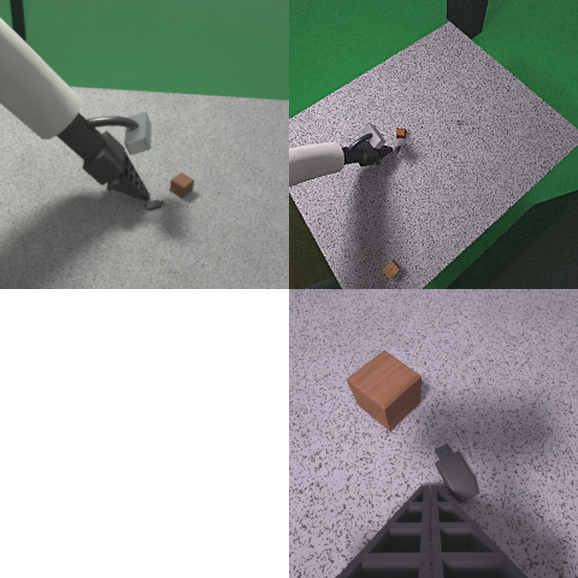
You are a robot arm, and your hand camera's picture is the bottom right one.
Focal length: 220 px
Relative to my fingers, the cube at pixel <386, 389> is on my left.
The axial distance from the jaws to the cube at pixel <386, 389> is 0.5 in.
